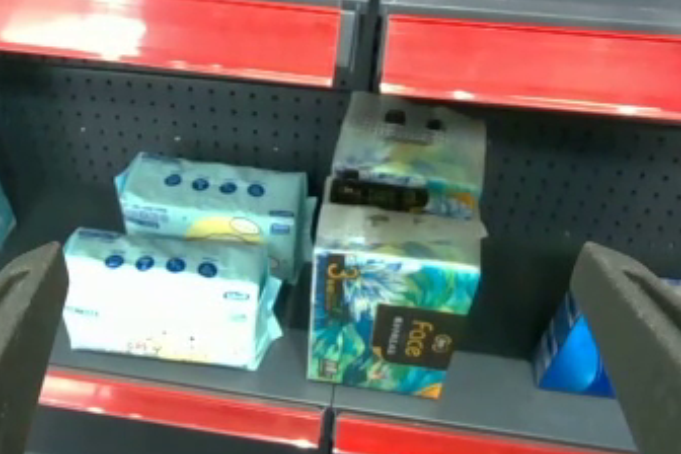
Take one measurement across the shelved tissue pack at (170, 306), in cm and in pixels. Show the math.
True size ≈ 11.5 cm
Edge pixels: (166, 357), (177, 240)
Size in pixels = √((177 - 166)² + (357 - 240)²) = 118 px
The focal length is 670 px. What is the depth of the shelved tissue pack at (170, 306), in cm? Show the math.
Distance = focal length × true size / size in pixels = 670 × 11.5 / 118 = 65.3 cm
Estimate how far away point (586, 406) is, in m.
0.65
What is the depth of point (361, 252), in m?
0.52
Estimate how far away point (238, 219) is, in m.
0.68
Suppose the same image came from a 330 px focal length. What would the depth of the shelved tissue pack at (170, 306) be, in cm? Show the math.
Distance = focal length × true size / size in pixels = 330 × 11.5 / 118 = 32.2 cm
